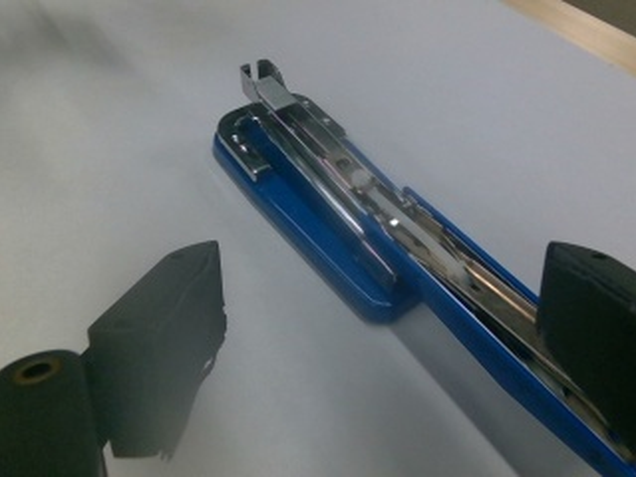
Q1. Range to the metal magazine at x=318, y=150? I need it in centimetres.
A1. It's about 18.0 cm away.

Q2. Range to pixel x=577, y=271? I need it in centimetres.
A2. It's about 7.9 cm away.

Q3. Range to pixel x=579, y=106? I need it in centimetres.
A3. It's about 25.0 cm away.

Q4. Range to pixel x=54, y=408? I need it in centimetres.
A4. It's about 5.7 cm away.

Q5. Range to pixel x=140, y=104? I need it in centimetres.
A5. It's about 25.2 cm away.

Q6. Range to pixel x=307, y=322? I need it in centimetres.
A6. It's about 16.6 cm away.

